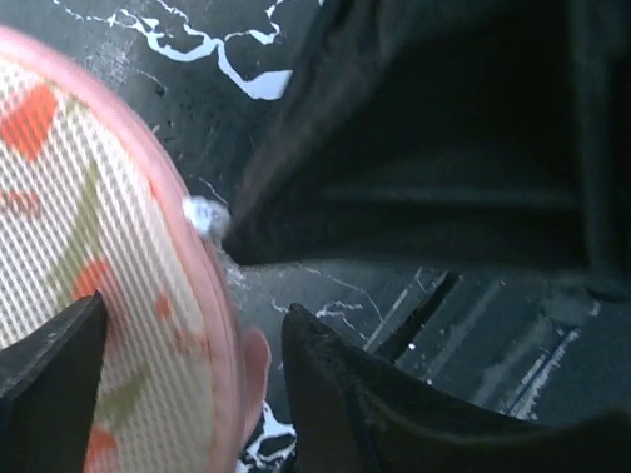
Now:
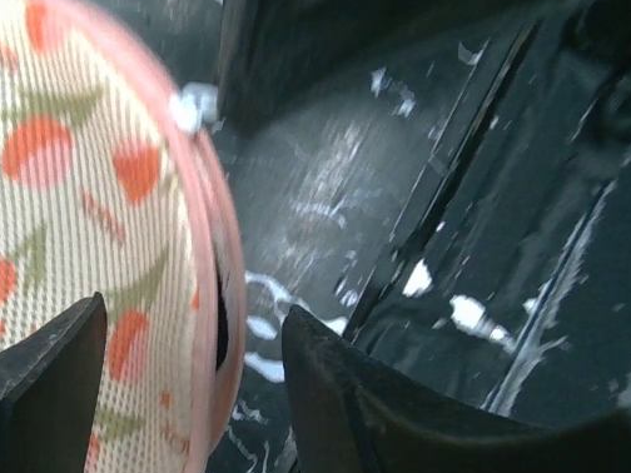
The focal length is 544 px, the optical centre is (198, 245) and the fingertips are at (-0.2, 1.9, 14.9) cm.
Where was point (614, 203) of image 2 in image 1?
[573, 350]
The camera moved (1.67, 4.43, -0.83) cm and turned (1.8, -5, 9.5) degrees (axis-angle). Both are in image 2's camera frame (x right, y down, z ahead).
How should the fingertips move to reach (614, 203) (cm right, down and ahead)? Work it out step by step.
Same point in image 1: (573, 350)
Lens distortion: small
Without the rotation = (573, 350) rotated by (-1.8, 5, -9.5) degrees = (665, 303)
Disparity in y = 303 - 203 = 100 px
Pixels from centre = 303 - 245 = 58 px
Depth = (focal length * move down - pixels from centre * move ahead) / disparity = (544 * 4.43 - 58 * (-0.83)) / 100 = (2409.92 - (-48.14)) / 100 = 2458.06 / 100 = 24.6 cm
Right of the camera: about 19.1 cm
Down from the camera: about -1.9 cm
Offset = (right, down, depth) - fingertips = (19.1, -1.9, 24.6) - (-0.2, 1.9, 14.9) = (19.3, -3.8, 9.7) cm
Between the fingers? no
